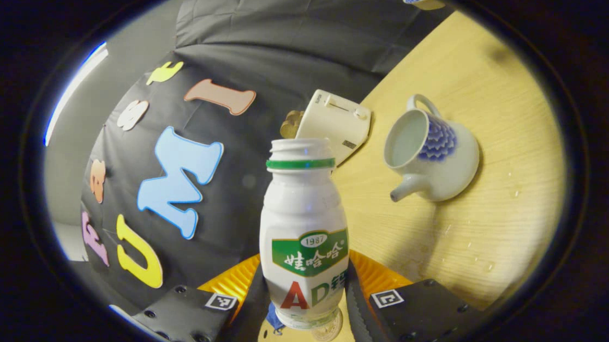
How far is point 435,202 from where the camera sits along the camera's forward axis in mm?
149

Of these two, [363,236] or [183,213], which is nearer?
[363,236]

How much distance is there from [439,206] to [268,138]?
0.527m

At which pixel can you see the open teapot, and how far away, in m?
[431,156], 0.107 m

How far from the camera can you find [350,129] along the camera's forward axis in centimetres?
37.2

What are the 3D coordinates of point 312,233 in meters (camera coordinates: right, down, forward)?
(0.005, 0.037, 0.085)

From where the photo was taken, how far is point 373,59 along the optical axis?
1.584ft

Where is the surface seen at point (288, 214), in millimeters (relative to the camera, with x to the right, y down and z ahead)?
(-8, 26, 88)

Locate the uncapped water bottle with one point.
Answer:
(303, 232)

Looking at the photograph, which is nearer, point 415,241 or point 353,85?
point 415,241

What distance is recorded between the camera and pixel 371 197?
296mm

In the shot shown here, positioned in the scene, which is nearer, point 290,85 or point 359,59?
point 359,59

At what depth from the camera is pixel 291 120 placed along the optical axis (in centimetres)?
46.0

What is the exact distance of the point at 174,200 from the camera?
18.71 inches

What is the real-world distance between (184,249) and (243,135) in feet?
1.685

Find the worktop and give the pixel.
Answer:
[496,140]

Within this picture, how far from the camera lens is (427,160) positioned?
0.110 metres

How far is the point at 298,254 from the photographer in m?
0.084

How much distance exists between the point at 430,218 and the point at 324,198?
0.465 ft

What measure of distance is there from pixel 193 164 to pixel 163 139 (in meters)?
0.201
